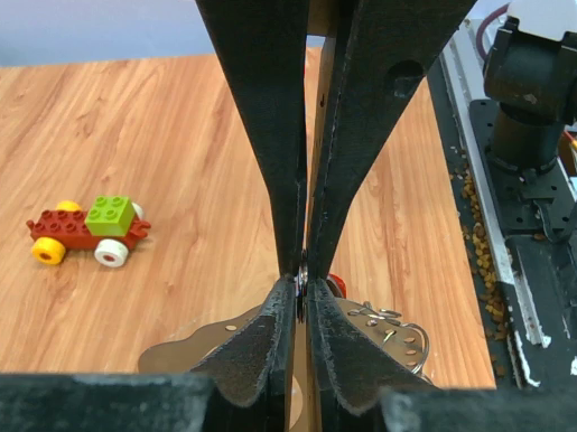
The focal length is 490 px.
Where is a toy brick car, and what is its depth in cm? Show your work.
Position in the image: (103, 231)
Edge pixels: (30, 231), (146, 231)
Apparent size = 146 - 30 = 116 px
Physical size ≈ 10.9 cm
Depth = focal length · physical size / apparent size = 490 · 10.9 / 116 = 46.0 cm
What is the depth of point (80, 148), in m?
0.576
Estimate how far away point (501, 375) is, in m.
0.364
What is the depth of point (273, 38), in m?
0.089
